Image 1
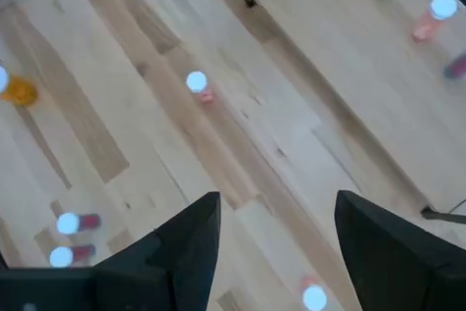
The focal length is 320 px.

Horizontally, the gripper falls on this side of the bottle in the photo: left
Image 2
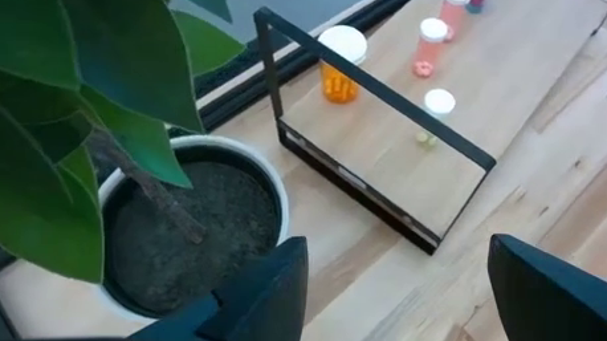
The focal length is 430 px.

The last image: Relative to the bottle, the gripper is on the left.
